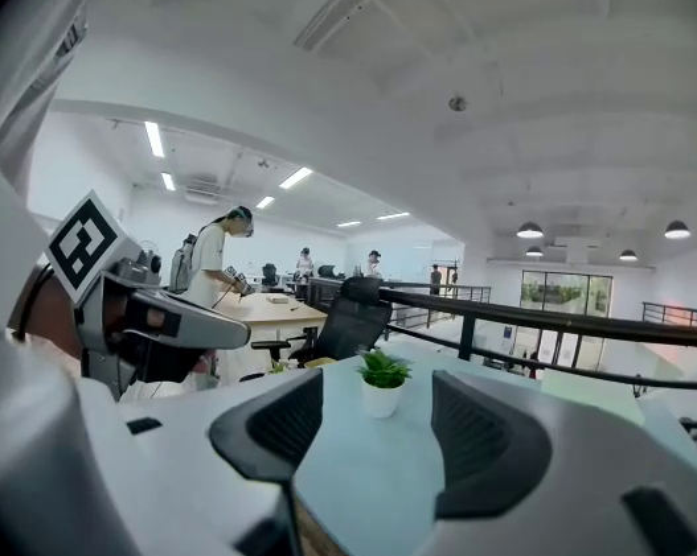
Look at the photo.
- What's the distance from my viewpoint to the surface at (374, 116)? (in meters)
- Approximately 2.080 meters
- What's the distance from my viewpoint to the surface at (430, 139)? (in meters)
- Approximately 2.746 meters
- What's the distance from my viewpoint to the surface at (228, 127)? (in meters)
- Approximately 1.303 meters
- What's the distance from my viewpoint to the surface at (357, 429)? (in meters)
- Approximately 0.391 meters
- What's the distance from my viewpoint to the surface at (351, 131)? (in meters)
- Approximately 1.967 meters
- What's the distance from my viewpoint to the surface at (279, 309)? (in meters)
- Approximately 1.609 meters
